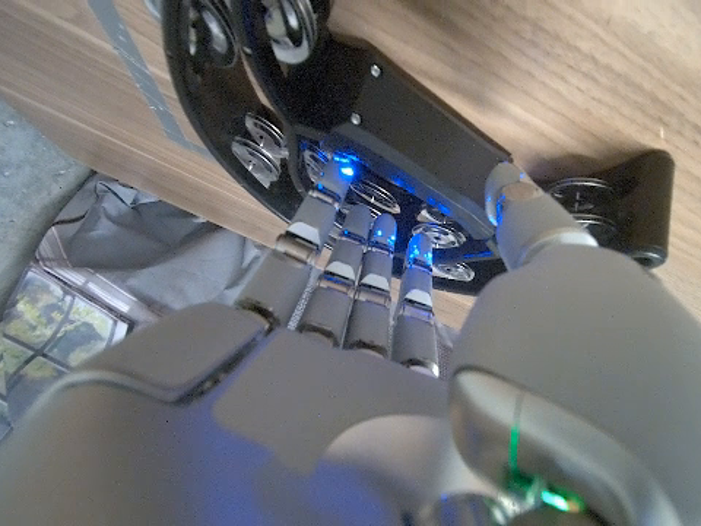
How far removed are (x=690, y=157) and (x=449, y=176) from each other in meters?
0.10

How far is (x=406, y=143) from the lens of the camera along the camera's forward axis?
13.2 centimetres

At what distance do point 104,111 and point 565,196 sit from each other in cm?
38.6

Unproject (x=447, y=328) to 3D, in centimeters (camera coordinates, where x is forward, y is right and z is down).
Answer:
(59.0, 18.6, 11.4)

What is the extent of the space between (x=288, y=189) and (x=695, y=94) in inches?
8.54

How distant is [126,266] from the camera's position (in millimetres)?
503

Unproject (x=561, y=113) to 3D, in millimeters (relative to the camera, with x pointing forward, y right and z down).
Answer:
(131, 92, -60)

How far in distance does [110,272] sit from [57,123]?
0.568 feet

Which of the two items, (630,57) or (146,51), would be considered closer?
(630,57)

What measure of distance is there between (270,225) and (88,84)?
0.672 ft

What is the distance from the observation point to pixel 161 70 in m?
0.23

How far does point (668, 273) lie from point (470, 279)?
0.431 feet

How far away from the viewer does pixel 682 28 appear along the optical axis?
89 millimetres

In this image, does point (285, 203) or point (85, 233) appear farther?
point (85, 233)

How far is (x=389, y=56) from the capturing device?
14.5 cm

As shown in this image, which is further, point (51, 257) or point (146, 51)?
point (51, 257)

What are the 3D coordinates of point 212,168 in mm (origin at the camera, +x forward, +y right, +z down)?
(352, -135, -87)

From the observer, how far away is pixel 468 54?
0.13 m

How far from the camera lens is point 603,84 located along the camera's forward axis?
0.371 feet

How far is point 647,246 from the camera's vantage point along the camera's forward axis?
4.45 inches

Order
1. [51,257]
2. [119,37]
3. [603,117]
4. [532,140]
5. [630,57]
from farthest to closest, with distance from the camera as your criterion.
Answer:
[51,257], [119,37], [532,140], [603,117], [630,57]

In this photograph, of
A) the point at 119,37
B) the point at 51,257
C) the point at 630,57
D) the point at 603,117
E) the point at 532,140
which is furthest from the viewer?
the point at 51,257

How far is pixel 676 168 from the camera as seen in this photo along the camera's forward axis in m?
0.13
